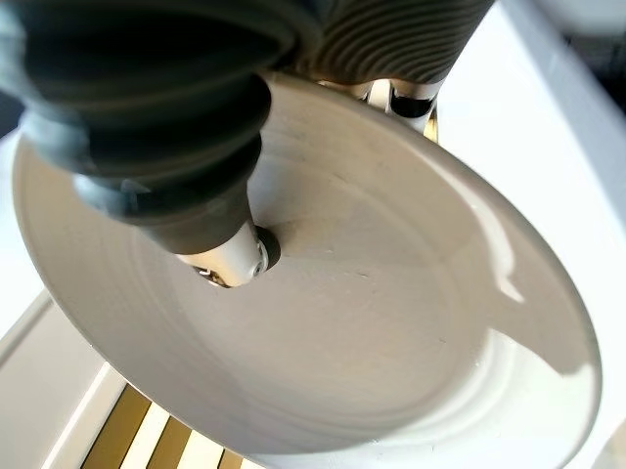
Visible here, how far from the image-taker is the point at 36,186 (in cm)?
10.7

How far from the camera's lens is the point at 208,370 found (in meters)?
0.198

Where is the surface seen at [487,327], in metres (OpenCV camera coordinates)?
(0.062, 0.026, 0.102)

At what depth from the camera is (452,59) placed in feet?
0.291

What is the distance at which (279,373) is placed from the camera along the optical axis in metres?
0.186

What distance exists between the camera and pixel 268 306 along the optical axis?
0.159 m

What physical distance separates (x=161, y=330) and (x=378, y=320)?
0.415 ft

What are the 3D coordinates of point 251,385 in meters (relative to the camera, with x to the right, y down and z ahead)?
(-0.029, 0.087, 0.196)

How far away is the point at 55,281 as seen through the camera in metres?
0.138

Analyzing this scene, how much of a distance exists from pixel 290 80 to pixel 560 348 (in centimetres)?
9.8

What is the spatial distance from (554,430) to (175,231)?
5.01 inches

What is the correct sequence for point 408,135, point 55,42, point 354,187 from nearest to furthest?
point 55,42 → point 408,135 → point 354,187

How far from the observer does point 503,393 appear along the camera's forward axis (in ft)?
0.364

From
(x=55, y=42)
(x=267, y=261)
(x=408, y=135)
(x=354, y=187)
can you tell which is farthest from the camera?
(x=267, y=261)

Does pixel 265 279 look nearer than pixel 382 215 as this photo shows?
No

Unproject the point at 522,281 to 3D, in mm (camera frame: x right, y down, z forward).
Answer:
(57, 9, 80)

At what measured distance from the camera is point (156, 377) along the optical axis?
0.631 feet

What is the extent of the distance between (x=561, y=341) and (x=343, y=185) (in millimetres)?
72

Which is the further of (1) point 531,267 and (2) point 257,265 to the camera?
(2) point 257,265

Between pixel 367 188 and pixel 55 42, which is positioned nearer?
pixel 55 42

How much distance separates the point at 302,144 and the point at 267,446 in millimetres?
185

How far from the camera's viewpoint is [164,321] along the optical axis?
183 millimetres

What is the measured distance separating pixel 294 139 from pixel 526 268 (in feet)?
0.215
